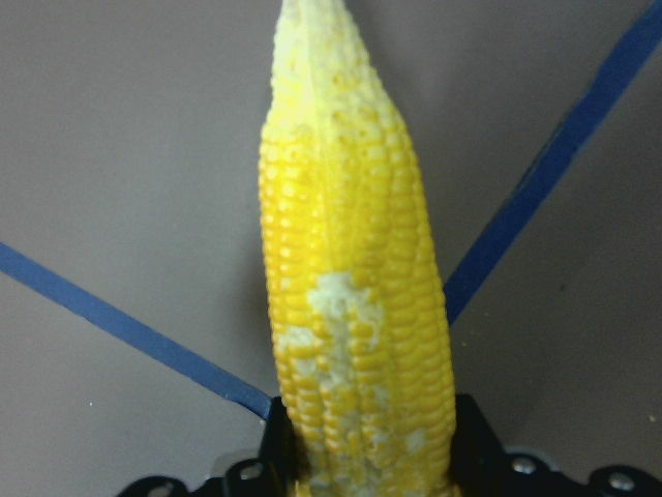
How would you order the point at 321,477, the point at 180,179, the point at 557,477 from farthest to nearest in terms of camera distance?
the point at 180,179
the point at 321,477
the point at 557,477

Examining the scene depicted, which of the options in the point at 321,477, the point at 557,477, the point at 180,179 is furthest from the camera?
the point at 180,179

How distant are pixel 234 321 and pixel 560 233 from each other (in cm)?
11.1

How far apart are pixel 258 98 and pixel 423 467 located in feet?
0.381

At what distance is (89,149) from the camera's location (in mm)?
155

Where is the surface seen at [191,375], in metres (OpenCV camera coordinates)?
(-0.051, 0.045, 0.173)

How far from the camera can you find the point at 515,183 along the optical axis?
0.148 m

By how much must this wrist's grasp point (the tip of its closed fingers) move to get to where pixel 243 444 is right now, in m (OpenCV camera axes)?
(-0.046, 0.015, 0.019)

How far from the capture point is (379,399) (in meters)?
0.121

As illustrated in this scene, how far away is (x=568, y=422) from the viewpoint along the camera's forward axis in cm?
16.6

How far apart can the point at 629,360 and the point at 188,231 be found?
6.01 inches

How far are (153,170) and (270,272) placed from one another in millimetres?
61

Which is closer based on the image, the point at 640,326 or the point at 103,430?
the point at 640,326

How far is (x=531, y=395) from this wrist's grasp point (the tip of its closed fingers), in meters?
0.056

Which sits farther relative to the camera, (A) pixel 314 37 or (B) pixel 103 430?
(B) pixel 103 430

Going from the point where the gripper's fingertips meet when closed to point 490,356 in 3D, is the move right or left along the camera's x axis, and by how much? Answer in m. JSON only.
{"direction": "right", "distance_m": 0.041}

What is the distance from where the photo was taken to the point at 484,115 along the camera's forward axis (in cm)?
14.3

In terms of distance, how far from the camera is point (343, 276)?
0.377 feet

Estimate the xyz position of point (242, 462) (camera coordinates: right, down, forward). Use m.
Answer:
(-0.021, 0.050, 0.113)

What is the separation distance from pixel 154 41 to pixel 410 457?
14.0 centimetres

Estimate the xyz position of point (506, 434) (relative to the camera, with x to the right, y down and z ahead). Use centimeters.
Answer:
(6.1, 6.5, 17.0)

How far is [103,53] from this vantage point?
147 mm

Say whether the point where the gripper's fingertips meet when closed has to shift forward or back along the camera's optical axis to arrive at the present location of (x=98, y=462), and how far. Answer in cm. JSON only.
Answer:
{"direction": "forward", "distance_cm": 2.5}

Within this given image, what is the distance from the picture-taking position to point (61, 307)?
170mm

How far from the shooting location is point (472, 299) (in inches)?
6.24

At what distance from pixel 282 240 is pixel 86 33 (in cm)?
9.3

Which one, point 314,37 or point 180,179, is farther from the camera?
point 180,179
